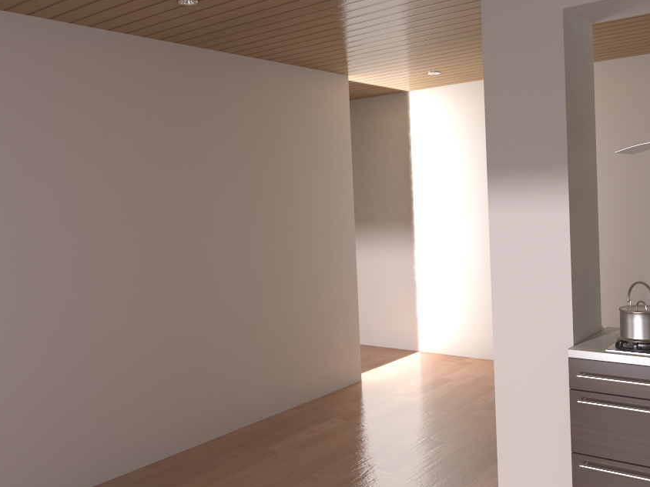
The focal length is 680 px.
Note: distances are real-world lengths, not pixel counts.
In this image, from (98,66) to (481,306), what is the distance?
4.18 metres

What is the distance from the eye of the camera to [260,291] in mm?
5137

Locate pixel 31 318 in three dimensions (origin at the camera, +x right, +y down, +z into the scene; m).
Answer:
(-1.60, 0.41, 3.80)

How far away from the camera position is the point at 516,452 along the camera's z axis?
3319 millimetres

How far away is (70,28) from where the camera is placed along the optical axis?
3.95 meters

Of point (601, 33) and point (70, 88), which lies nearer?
point (70, 88)

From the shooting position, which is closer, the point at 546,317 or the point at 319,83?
the point at 546,317

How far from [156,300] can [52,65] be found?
1.54m

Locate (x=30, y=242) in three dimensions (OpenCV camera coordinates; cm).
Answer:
(-161, -1, 379)

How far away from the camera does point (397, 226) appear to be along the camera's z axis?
7.18 m

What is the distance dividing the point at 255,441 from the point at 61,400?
134 centimetres

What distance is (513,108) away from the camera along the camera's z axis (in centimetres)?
318

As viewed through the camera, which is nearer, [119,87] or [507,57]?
[507,57]

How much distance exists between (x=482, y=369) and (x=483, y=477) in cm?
242

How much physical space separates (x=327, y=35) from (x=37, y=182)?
201 cm

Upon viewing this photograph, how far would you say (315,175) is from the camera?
18.4 feet

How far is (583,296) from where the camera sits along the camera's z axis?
10.5 feet

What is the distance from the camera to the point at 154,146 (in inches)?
173

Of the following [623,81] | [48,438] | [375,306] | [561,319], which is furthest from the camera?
[375,306]

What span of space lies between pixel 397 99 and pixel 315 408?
336cm

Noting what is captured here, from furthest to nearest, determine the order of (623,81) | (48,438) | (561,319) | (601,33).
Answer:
(623,81), (601,33), (48,438), (561,319)

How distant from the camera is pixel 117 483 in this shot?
13.5 ft

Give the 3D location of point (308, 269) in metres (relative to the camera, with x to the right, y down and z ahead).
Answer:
(-0.13, 0.21, 5.55)
